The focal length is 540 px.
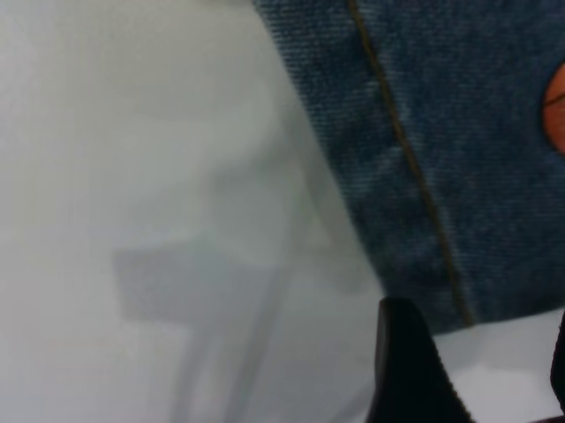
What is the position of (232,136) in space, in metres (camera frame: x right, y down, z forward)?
(-0.012, -0.018, 0.120)

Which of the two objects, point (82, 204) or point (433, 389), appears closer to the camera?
point (433, 389)

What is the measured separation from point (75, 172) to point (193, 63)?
0.037 m

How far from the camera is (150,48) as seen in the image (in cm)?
11.3

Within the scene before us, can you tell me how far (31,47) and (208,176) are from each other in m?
0.045

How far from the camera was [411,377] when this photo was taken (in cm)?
9.1

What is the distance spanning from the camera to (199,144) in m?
0.121

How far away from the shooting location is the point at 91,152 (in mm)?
121

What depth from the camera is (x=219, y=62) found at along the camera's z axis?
114 mm

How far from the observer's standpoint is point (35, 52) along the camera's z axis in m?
0.113

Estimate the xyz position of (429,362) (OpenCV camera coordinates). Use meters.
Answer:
(0.025, 0.026, 0.097)

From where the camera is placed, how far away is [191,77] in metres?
0.115

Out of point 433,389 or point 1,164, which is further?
point 1,164

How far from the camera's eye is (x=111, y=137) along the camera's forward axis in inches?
4.72

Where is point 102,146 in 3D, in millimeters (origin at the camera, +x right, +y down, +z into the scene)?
(-41, -16, 121)

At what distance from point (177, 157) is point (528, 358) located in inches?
3.74

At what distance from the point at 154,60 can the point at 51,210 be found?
43mm

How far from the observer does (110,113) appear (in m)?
0.118

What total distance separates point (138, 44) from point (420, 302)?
0.087 metres
